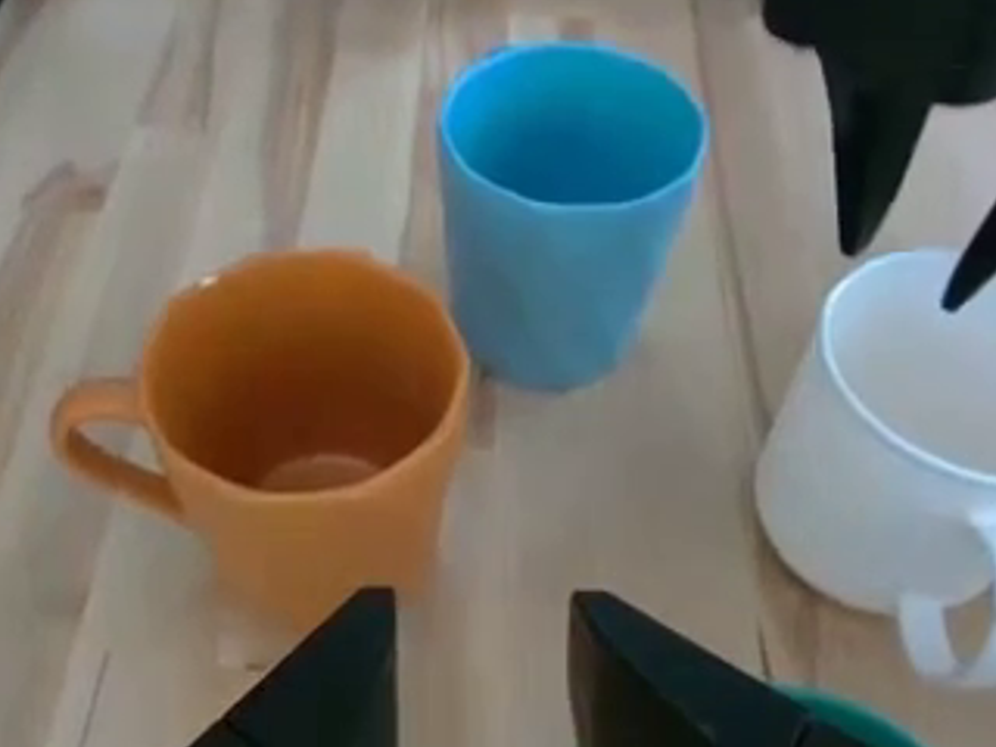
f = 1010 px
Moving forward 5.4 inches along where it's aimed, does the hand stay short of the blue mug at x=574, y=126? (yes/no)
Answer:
yes
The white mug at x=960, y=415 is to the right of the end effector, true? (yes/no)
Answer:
yes
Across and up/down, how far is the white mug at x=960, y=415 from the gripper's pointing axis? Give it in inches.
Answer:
6.3 inches right, then 1.6 inches down
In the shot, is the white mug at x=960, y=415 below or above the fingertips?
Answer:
above
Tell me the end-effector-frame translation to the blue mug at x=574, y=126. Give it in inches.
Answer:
1.9 inches right, then 1.7 inches up, then 11.3 inches forward
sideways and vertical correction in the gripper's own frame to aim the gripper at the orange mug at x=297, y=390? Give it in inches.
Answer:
1.8 inches left, then 1.3 inches down
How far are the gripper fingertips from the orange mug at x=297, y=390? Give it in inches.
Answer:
8.4 inches
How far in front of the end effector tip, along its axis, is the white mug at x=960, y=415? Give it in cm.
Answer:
20.2 centimetres
